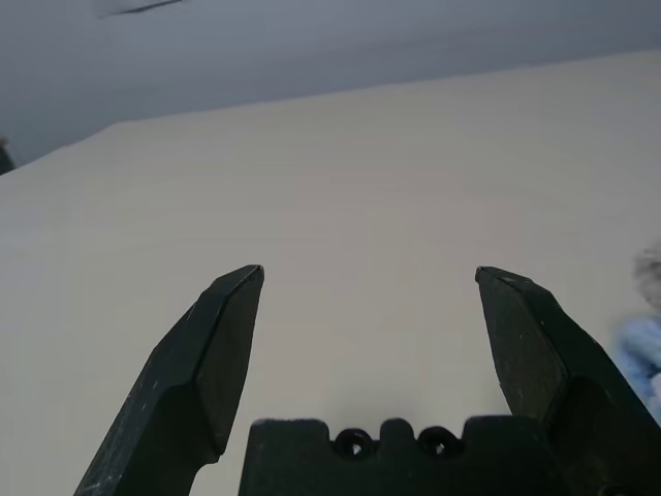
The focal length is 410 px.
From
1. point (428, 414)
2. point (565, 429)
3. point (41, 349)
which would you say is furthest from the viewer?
point (41, 349)

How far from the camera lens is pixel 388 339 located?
0.271 metres

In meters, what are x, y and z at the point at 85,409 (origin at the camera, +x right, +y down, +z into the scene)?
(-0.149, 0.100, 0.247)

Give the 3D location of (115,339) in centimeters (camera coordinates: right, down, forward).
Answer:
(-16.0, 6.9, 30.5)

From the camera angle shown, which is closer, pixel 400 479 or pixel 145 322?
pixel 400 479

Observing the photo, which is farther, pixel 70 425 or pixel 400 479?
pixel 70 425

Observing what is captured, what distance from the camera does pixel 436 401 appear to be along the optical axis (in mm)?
223

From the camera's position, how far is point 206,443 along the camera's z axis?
8.4cm

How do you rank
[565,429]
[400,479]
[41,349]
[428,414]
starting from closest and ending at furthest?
[400,479] < [565,429] < [428,414] < [41,349]

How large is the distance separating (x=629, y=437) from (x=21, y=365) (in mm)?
358

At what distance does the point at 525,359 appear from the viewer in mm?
93

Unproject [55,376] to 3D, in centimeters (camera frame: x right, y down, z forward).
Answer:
(-18.8, 8.9, 27.7)

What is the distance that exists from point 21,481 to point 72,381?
0.070m

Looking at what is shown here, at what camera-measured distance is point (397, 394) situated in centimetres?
23.1

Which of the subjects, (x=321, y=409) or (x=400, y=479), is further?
(x=321, y=409)

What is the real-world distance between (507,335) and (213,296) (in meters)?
0.075

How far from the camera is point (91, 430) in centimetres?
23.3

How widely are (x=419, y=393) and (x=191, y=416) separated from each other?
0.582 feet

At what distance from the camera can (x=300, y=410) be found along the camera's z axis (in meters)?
0.229

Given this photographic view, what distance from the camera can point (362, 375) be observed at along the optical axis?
9.69 inches

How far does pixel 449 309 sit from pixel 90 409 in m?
0.244

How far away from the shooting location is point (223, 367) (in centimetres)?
9.1

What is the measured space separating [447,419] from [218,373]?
165 mm
